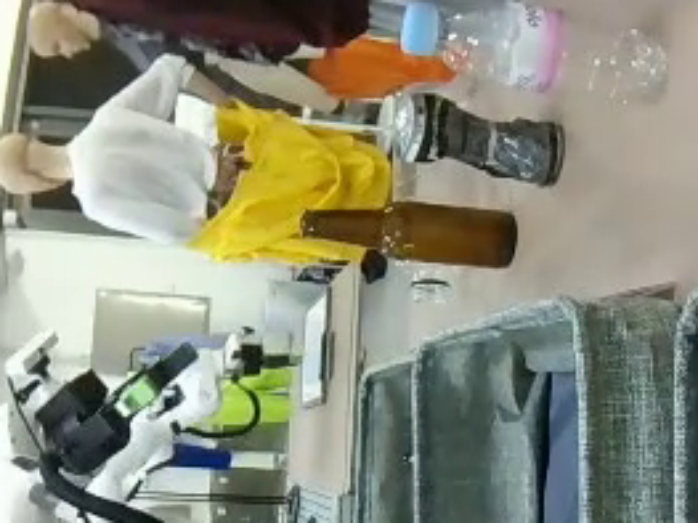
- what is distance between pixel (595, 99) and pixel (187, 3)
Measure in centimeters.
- ~152.0 centimeters.
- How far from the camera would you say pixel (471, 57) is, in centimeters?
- ~64.3 centimeters.
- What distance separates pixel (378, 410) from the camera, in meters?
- ~1.051 meters.
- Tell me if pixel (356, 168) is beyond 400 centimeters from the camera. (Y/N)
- N.
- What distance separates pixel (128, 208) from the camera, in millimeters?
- ~2636 millimeters.
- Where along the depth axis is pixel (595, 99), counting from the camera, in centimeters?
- ~72.0 centimeters.
